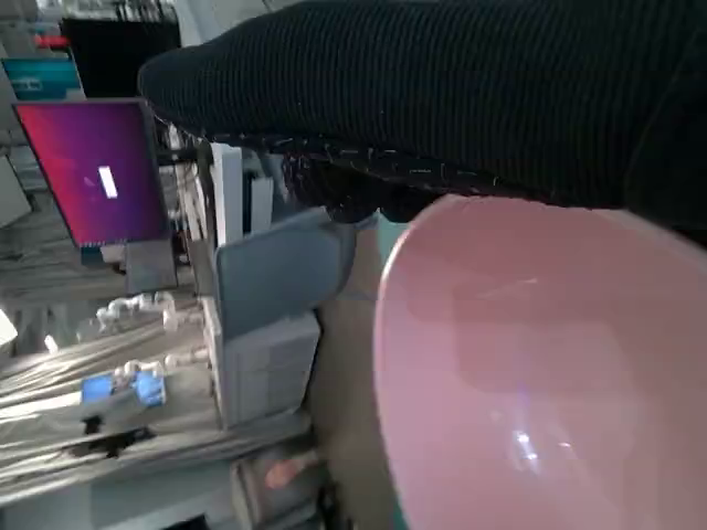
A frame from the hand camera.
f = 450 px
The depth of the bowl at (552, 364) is 21.8cm.
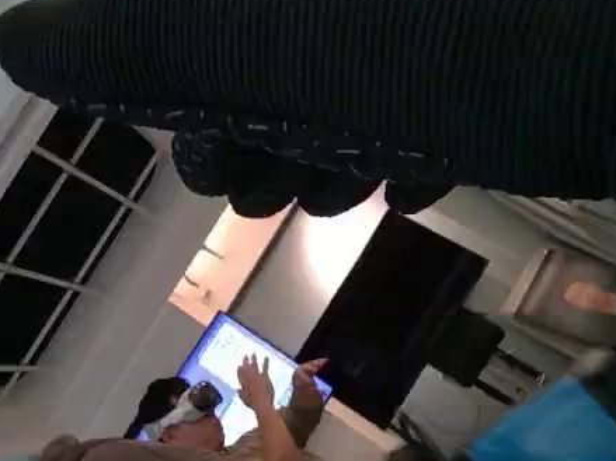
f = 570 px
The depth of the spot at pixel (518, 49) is 6.5cm.
